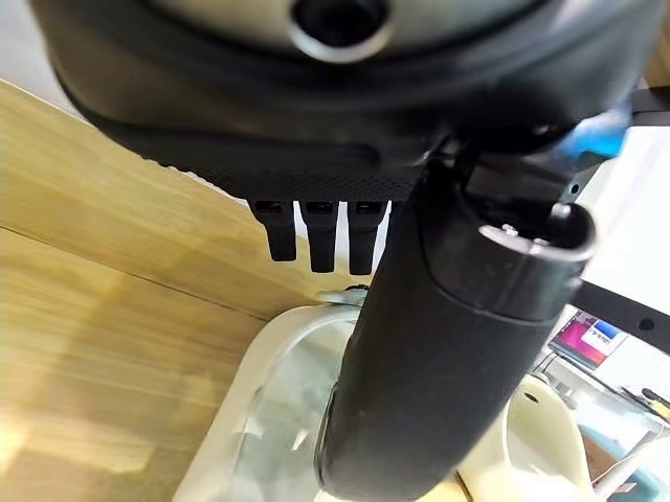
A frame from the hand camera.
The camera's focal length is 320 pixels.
Compute the depth of pixel (194, 127) in camera coordinates. Measure in m. 0.055
Compute the depth of pixel (520, 252) in camera coordinates. Measure in m. 0.050
Compute the depth of pixel (459, 411) in camera coordinates. Measure in m. 0.070
Compute the depth of pixel (137, 38) in camera coordinates. Measure in m. 0.045
Compute the depth of pixel (104, 85) in camera coordinates. Measure in m. 0.050
